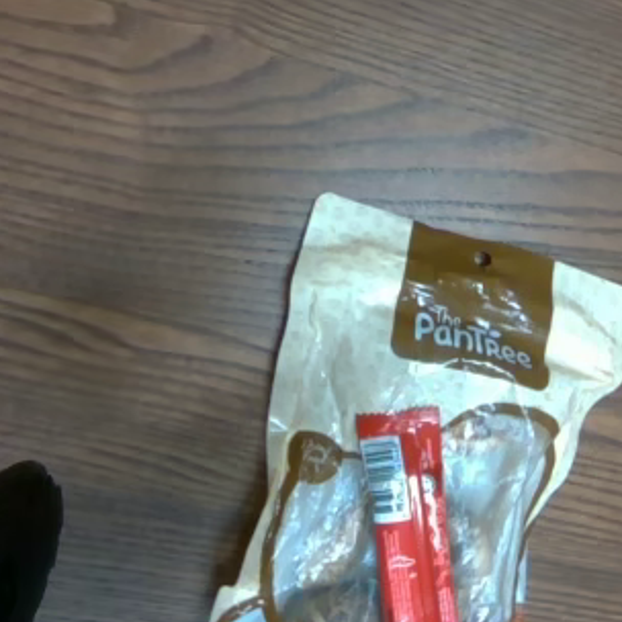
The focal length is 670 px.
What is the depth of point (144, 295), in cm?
27.2
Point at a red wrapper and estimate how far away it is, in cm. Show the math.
Pixel: (410, 530)
Opposite edges: (374, 525), (444, 518)
Apparent size = √((444 − 374)² + (525 − 518)²) = 70 px
True size ≈ 2.8 cm
Distance = focal length × true size / apparent size = 670 × 2.8 / 70 = 26.8 cm
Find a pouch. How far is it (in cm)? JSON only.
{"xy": [451, 338], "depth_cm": 27.4}
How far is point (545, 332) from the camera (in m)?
0.291
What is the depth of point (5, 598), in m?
0.061
